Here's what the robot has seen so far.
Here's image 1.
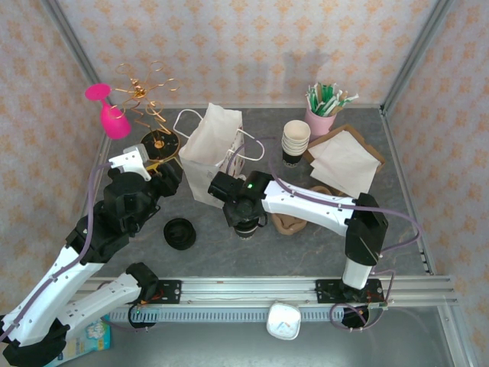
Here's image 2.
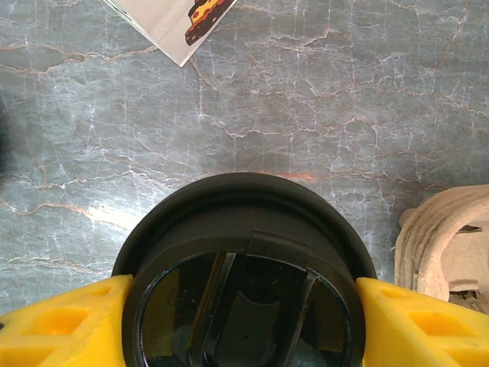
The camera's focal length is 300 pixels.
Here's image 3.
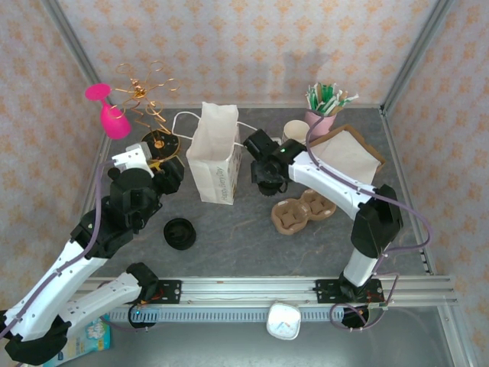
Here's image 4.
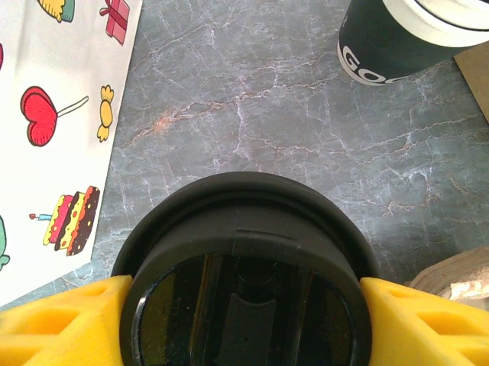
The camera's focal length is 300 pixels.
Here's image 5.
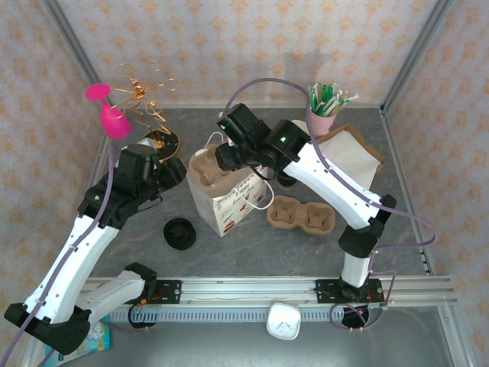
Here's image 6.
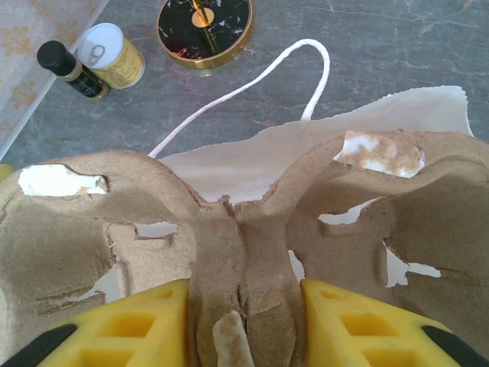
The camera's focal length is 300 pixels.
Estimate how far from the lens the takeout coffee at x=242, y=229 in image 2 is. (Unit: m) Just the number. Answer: 0.074
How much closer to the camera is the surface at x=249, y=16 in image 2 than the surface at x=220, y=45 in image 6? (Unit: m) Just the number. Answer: 0.258
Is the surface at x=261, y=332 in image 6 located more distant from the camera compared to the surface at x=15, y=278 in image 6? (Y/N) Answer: N
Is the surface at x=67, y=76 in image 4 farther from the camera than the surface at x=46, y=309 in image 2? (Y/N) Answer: Y
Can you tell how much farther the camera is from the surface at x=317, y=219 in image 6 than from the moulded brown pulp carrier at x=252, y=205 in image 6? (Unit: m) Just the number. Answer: 0.039
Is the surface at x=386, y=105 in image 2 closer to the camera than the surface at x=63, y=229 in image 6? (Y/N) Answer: N
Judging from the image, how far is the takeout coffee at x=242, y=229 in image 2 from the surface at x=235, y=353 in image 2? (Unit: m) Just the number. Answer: 0.039
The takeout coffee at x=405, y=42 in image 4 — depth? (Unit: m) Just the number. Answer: 0.156
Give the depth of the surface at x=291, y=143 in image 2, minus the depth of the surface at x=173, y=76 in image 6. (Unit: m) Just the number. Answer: -0.271
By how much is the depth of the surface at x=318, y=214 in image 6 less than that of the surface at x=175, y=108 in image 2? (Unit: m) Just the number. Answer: 0.079
